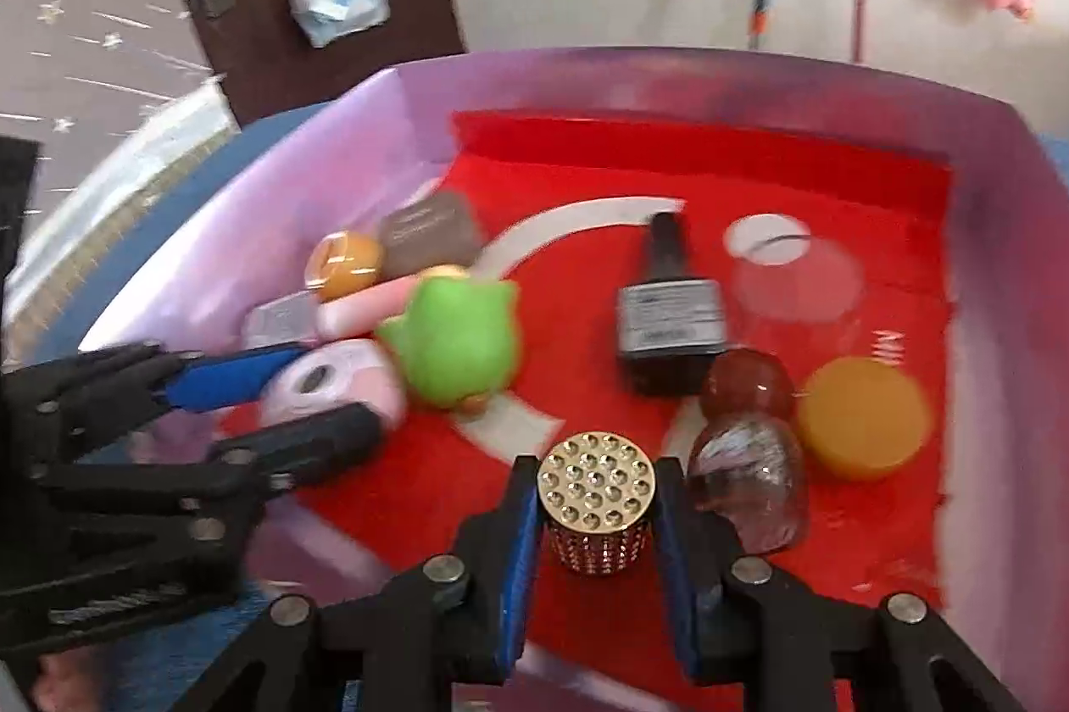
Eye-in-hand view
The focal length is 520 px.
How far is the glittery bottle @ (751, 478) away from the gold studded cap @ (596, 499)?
0.037 m.

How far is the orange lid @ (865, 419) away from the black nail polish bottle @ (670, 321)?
0.065 m.

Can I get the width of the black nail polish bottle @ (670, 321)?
0.034 m.

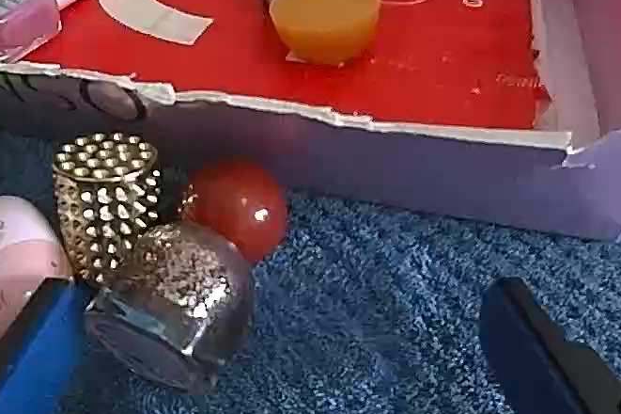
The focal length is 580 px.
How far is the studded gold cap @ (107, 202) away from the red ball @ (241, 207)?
0.030 m.

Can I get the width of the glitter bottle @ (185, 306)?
0.029 m.

